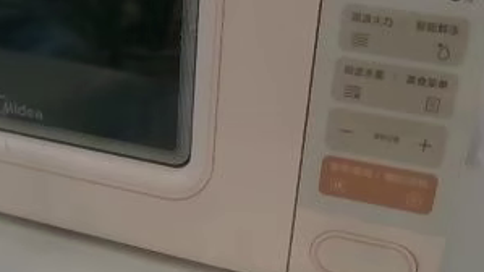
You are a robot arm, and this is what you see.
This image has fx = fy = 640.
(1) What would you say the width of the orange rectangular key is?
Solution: ~22 millimetres
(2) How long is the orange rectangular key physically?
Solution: ~59 millimetres
